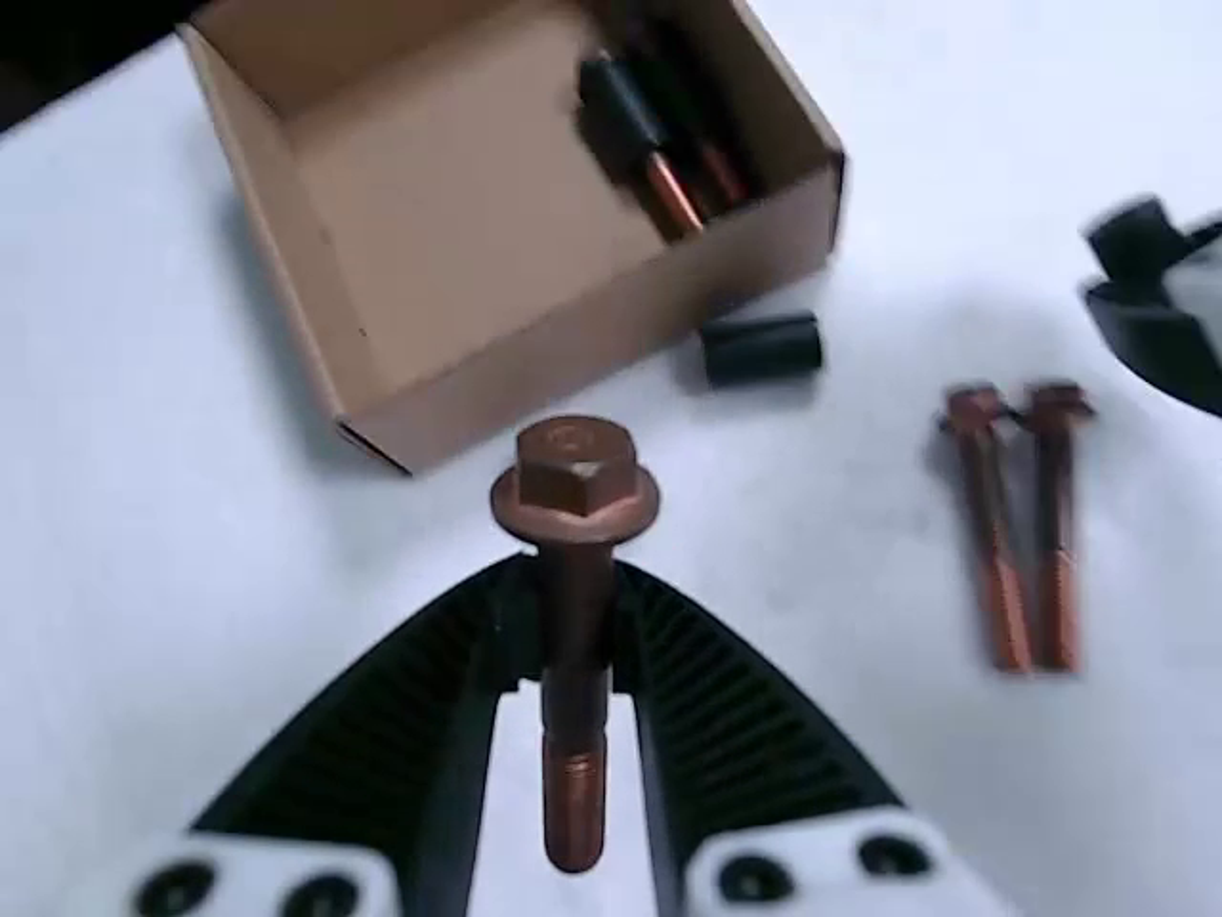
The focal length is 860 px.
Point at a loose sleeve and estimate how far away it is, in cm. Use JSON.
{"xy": [758, 348], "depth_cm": 26.4}
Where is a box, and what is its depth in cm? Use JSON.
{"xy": [571, 337], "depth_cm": 26.1}
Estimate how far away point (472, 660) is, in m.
0.109
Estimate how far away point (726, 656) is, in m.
0.114
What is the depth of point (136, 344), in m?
0.314
